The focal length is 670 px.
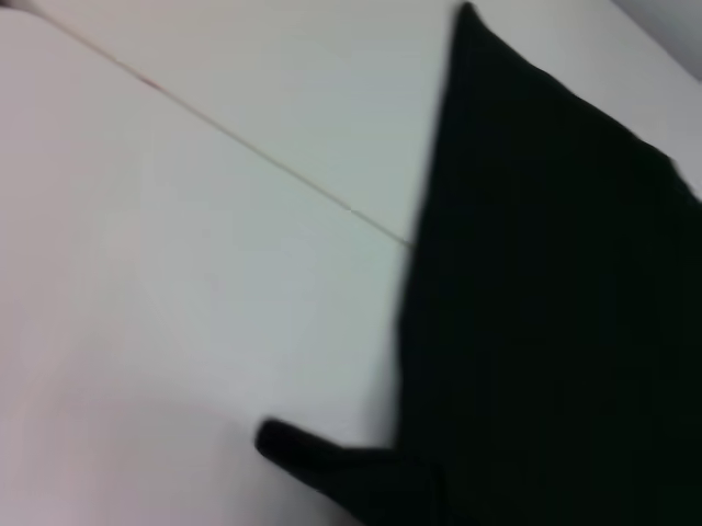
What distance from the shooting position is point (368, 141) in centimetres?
40.3

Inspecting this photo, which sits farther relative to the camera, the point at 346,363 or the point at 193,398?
the point at 346,363

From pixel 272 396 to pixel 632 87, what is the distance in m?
0.59

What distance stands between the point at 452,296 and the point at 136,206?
0.586 ft

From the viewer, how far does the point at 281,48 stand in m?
0.40

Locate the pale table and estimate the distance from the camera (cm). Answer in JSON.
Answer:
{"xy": [197, 274], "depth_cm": 28.9}

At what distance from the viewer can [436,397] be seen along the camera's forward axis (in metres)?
0.33

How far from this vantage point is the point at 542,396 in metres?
0.37

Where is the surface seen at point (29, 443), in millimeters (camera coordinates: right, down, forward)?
(-103, 58, 221)

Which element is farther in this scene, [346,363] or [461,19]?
[461,19]

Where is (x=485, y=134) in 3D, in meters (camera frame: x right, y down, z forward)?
(0.099, -0.093, 0.465)

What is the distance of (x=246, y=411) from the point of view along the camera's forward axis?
272 millimetres

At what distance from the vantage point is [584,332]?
1.354 feet

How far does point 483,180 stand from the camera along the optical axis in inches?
17.24

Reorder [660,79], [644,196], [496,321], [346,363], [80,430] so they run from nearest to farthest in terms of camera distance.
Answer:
[80,430] → [346,363] → [496,321] → [644,196] → [660,79]

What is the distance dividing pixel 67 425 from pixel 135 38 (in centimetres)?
19.7

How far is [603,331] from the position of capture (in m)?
0.42

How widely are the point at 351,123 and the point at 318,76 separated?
3.5cm
